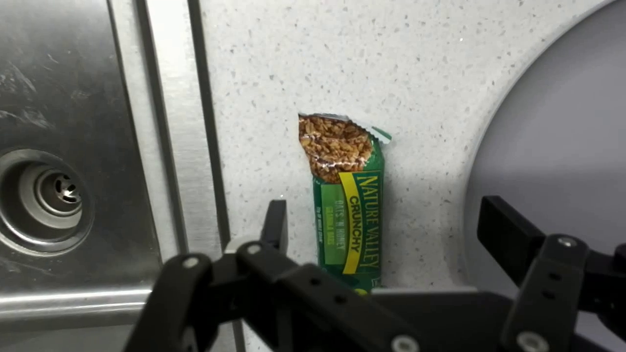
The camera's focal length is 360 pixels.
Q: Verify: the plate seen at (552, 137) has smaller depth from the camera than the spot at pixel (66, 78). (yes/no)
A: Yes.
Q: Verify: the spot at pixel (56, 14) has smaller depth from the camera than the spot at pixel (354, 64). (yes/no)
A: No.
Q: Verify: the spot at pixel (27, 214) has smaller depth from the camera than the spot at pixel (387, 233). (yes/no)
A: No.
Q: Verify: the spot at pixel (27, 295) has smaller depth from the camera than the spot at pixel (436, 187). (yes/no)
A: No.
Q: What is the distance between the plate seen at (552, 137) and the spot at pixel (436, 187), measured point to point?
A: Approximately 0.078m.
